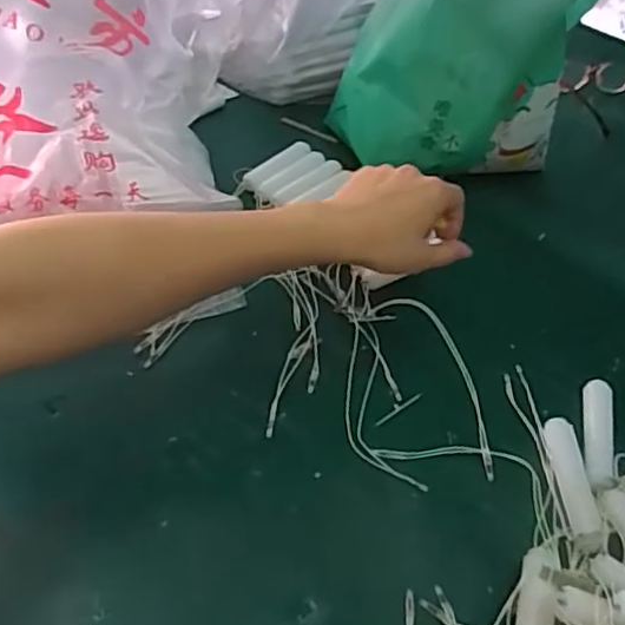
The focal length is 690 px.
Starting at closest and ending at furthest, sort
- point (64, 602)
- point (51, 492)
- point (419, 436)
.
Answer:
point (64, 602) → point (51, 492) → point (419, 436)

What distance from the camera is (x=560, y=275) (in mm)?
614

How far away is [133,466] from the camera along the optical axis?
0.41 metres

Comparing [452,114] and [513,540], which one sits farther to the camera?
[452,114]

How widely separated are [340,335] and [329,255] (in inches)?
4.22

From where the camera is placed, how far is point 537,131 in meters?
0.68

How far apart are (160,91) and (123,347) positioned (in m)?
0.21

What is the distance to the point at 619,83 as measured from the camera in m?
0.94

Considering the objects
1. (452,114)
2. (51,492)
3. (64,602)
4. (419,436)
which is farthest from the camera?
(452,114)

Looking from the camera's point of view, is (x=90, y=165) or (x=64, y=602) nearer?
(x=64, y=602)

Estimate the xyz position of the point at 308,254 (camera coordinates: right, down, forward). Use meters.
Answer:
(-0.002, -0.035, 0.416)

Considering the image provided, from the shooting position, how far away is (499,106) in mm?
617

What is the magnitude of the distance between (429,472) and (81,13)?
0.38m

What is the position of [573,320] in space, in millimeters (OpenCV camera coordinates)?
(219, 6, 571)

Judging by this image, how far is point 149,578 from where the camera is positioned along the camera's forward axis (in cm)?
36.7

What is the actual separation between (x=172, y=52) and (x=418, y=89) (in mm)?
224

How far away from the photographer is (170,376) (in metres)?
0.47

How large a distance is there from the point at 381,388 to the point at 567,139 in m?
0.47

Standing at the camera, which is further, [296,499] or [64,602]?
[296,499]

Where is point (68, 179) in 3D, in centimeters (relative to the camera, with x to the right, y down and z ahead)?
(-16.3, -8.9, 47.2)

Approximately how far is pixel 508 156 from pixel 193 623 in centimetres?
52.1

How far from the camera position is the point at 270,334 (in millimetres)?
510

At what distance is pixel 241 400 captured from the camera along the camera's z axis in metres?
0.46
